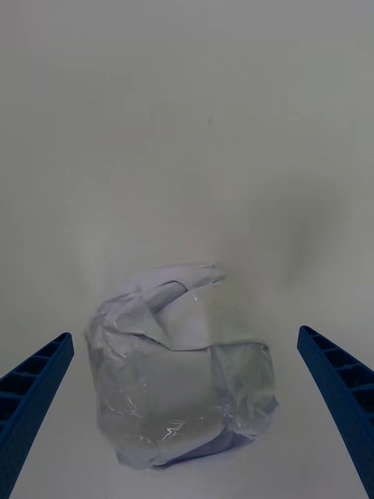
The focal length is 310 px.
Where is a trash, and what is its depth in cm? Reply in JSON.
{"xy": [181, 374], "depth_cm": 9.4}
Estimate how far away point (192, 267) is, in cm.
16.0
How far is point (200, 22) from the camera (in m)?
0.162
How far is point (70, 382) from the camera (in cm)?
16.0
